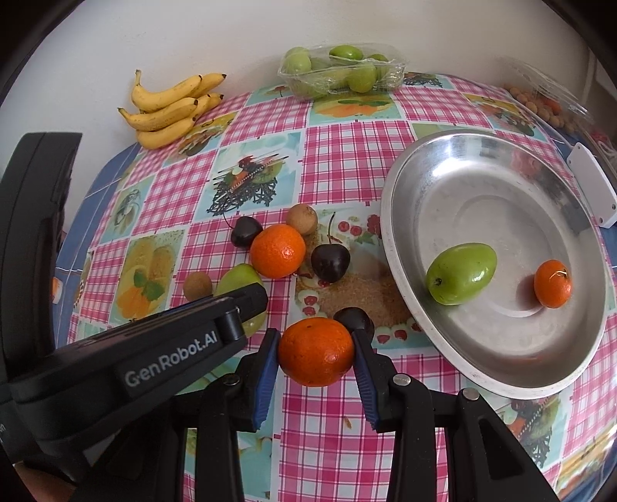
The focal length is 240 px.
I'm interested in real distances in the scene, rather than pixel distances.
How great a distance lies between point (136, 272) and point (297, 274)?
0.207 metres

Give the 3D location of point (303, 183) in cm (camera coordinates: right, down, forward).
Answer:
(-0.9, -8.6, 21.9)

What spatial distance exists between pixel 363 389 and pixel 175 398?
2.91 inches

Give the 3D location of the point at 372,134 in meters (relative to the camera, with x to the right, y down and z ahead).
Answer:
(0.066, -0.153, 0.227)

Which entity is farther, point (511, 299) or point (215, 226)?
point (215, 226)

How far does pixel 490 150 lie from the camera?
165 mm

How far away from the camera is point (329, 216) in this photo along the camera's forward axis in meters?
0.195

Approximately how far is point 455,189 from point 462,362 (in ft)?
0.504

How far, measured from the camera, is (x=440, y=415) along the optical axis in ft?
0.209

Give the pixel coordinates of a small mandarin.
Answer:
(552, 284)

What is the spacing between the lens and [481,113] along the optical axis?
212 mm

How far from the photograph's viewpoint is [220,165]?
26.3cm

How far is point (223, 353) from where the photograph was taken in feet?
0.221

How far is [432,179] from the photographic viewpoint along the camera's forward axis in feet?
0.596

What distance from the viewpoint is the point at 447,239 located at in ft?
0.540

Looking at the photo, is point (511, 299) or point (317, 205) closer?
point (511, 299)

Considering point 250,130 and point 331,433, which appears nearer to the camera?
point 331,433
